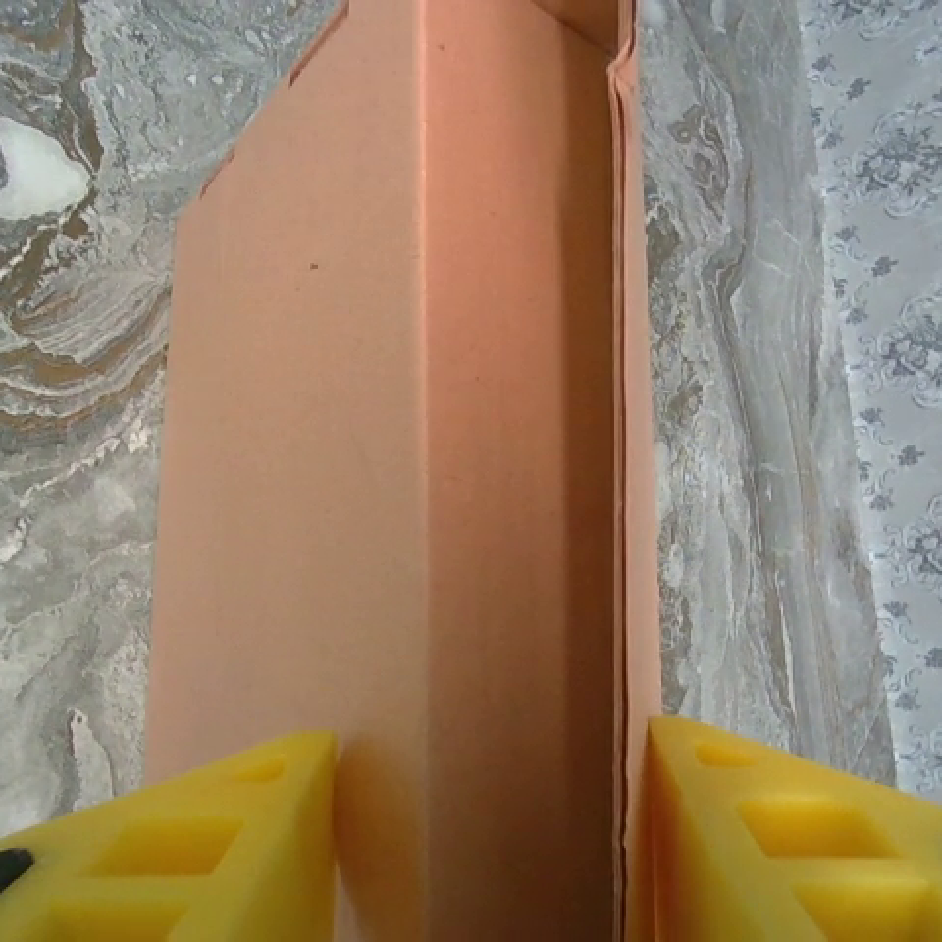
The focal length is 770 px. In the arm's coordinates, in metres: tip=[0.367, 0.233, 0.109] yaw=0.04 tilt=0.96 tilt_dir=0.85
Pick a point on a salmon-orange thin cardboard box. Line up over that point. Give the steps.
Salmon-orange thin cardboard box: pixel (417, 491)
Going straight down, the gripper lands at: (486, 761)
Gap right in the picture ~ -0.013 m
Gap up in the picture ~ 0.032 m
Picture right, in the arm's axes = (cos(yaw), sin(yaw)) = (cos(0.04), sin(0.04)) = (0.999, 0.040)
Picture up, in the arm's axes = (-sin(yaw), cos(yaw)) = (-0.040, 0.999)
Move = gap right * picture right + gap up * picture up = -0.013 * (0.999, 0.040) + 0.032 * (-0.040, 0.999) = (-0.014, 0.031) m
Goal = tip + move = (0.367, 0.233) + (-0.014, 0.031) = (0.353, 0.264) m
Distance to move = sqrt((-0.014)**2 + 0.031**2) = 0.034 m
Lined up before moving (within 0.02 m)? 0.034 >= 0.02, so no
